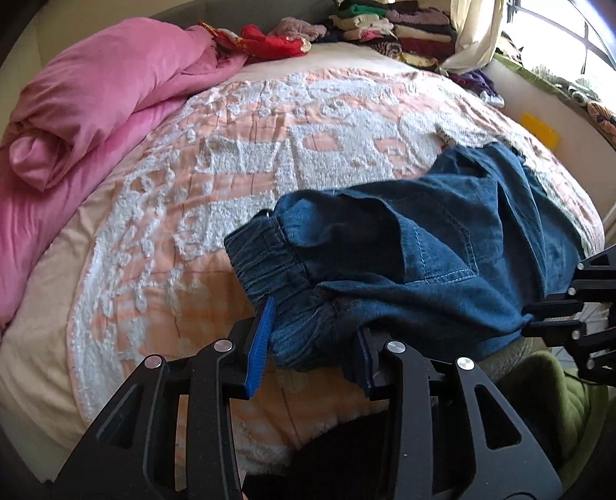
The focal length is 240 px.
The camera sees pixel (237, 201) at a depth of 231 mm.
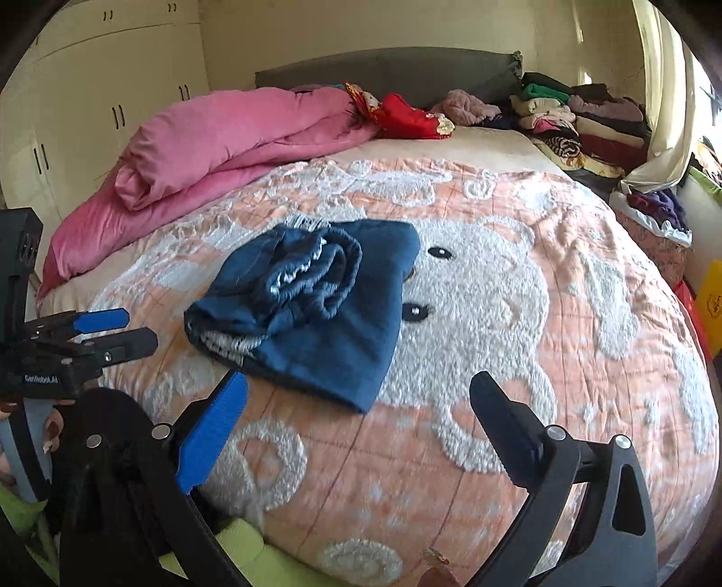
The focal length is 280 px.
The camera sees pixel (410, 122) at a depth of 905 mm.
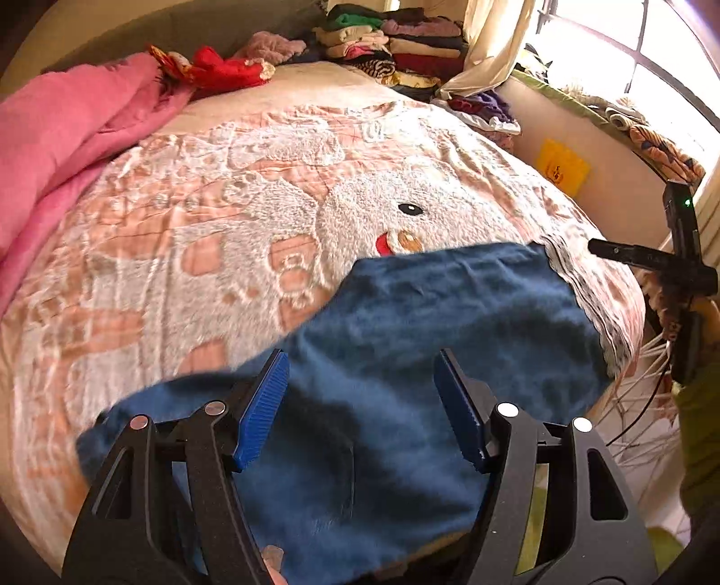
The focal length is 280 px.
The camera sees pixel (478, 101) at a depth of 1188 mm.
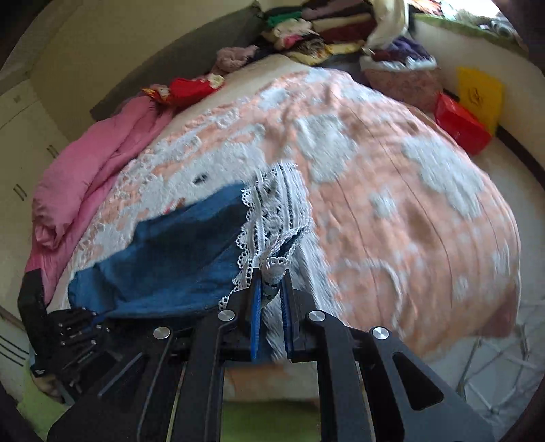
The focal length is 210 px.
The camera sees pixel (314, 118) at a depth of 332 mm.
